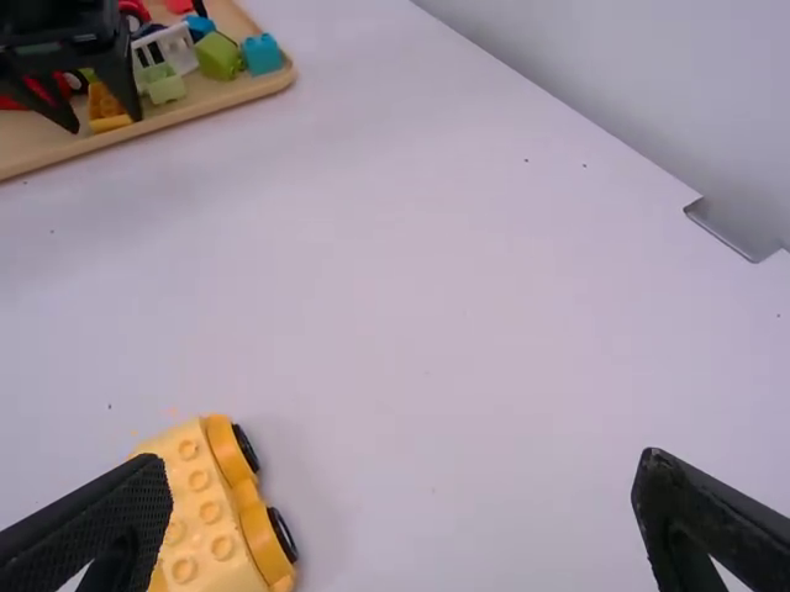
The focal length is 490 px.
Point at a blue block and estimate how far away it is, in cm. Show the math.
Pixel: (262, 54)
Endpoints: (245, 59), (278, 48)
Size in the image = sqrt((278 - 245)^2 + (59 - 48)^2) = 35 px
True size: about 3.4 cm
Depth = focal length * true size / size in the image = 490 * 3.4 / 35 = 47.6 cm
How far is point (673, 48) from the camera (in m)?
0.374
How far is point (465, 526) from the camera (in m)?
0.236
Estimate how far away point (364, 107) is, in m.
0.454
